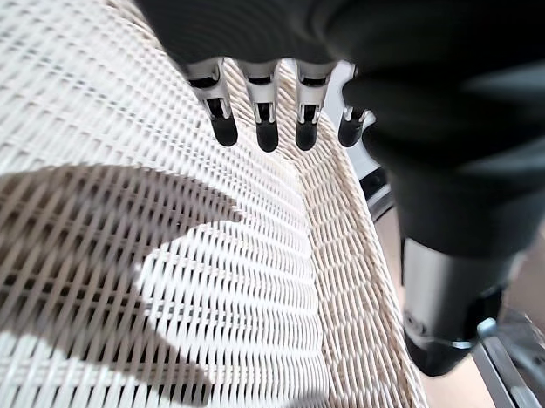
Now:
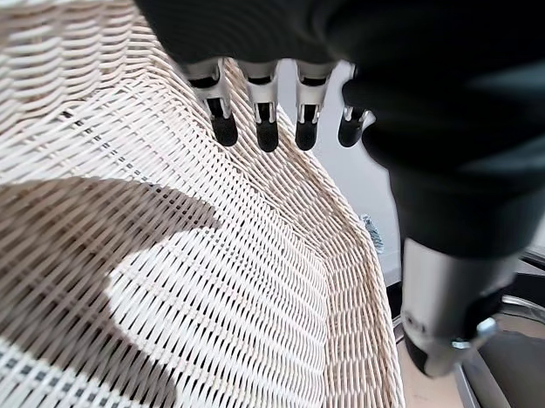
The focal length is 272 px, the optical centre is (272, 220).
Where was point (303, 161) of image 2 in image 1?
hidden
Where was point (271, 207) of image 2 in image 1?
hidden
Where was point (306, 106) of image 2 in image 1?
on the gripper
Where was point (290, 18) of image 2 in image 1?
on the gripper
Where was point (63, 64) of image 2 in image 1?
out of view
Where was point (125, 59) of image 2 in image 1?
out of view
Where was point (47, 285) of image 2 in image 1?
out of view
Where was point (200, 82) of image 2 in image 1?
on the gripper
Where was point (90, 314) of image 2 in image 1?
[60, 222]
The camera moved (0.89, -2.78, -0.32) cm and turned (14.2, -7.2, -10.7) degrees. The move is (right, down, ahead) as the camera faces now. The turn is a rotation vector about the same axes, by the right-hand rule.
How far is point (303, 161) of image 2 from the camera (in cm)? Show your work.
In image 1: hidden, so can't triangulate
Estimated depth ≈ 26.7 cm
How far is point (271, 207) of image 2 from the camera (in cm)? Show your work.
In image 1: hidden, so can't triangulate
Estimated depth ≈ 28.6 cm
